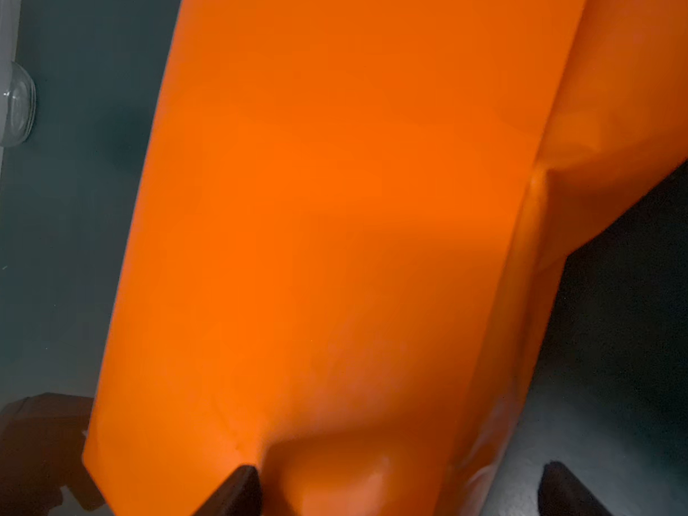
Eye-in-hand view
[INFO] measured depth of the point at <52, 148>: 421 mm.
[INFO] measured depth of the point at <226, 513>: 77 mm.
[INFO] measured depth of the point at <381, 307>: 77 mm.
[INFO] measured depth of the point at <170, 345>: 125 mm.
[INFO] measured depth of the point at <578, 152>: 59 mm.
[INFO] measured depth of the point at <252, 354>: 101 mm.
